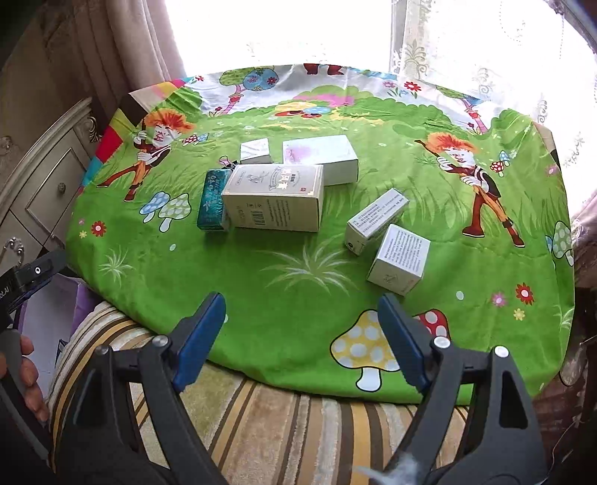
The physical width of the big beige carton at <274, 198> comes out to 69 mm.
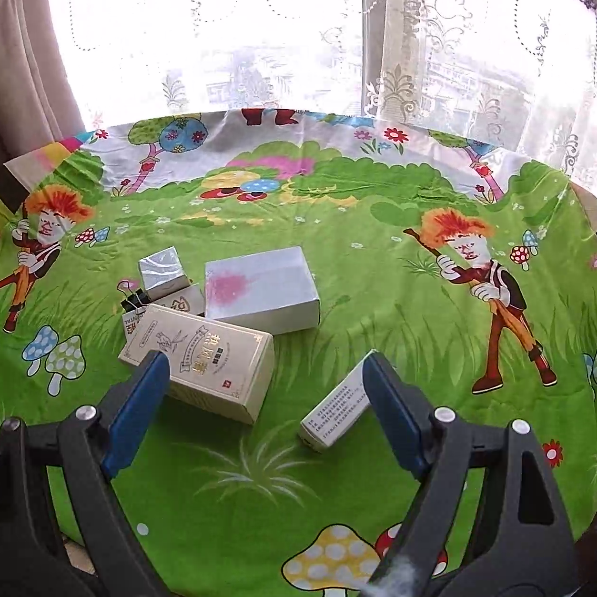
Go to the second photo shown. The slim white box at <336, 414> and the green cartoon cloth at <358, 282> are 144 mm apart.
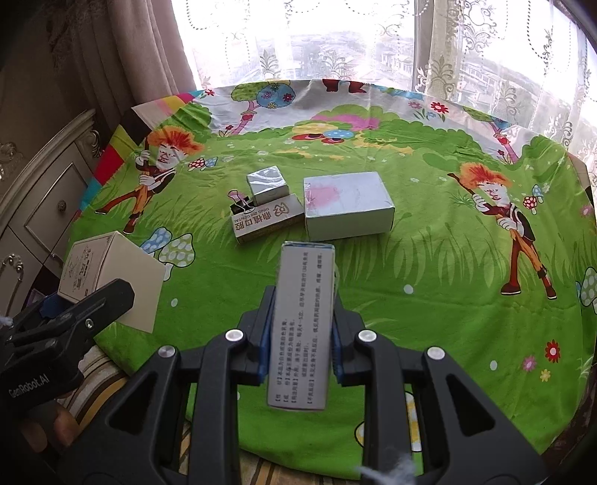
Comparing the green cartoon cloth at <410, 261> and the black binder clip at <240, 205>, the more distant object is the black binder clip.
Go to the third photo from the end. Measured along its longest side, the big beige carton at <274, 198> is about 98 mm.
